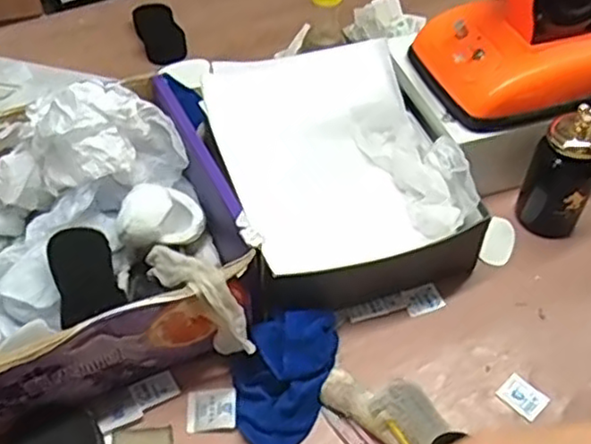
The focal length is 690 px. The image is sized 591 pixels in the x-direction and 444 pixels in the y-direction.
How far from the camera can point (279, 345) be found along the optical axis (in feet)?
2.275

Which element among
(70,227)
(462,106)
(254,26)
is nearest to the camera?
(70,227)

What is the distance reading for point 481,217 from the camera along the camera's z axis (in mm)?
764

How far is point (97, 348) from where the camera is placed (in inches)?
25.38

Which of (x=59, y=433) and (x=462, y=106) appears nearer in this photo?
(x=59, y=433)

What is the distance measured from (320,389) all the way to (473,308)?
0.209 meters

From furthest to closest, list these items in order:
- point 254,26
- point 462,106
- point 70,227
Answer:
point 254,26 → point 462,106 → point 70,227

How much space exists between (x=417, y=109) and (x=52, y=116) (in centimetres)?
42.7

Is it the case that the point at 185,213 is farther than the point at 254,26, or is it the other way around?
the point at 254,26

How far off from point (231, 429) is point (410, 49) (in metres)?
0.518

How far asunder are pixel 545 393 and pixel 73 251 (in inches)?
20.25

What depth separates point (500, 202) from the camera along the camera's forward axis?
889mm

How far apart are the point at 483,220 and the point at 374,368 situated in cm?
20.2

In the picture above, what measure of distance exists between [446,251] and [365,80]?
0.236 metres

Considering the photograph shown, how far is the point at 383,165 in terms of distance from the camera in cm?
83.5

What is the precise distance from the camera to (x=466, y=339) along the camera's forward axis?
0.763m

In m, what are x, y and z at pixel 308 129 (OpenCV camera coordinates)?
(0.016, -0.115, 0.861)

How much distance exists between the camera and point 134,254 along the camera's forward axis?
0.777 m

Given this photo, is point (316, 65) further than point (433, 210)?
Yes

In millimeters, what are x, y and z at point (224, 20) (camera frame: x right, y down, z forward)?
(-122, -348, 1207)

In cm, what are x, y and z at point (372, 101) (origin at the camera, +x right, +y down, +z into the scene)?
(9.5, -14.9, 85.9)

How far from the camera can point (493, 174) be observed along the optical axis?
0.877 meters

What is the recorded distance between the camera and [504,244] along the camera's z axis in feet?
2.763
